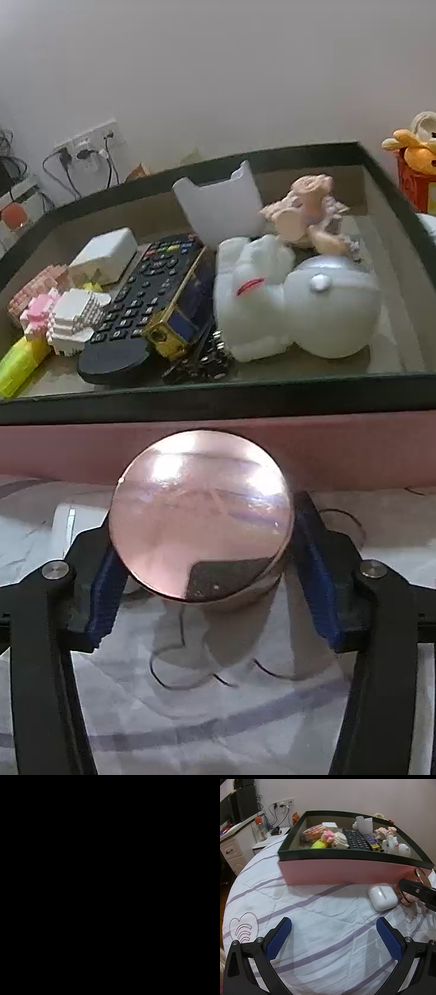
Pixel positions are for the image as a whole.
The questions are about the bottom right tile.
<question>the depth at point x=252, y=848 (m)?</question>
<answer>0.748 m</answer>
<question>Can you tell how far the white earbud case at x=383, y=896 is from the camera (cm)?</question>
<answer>12.3 cm</answer>
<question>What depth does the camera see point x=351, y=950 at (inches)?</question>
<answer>3.8 in</answer>
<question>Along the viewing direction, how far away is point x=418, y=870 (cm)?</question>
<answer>11.8 cm</answer>
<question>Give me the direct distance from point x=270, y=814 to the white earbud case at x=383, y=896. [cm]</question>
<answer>128.5 cm</answer>
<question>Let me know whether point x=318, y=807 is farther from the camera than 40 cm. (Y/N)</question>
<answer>Y</answer>
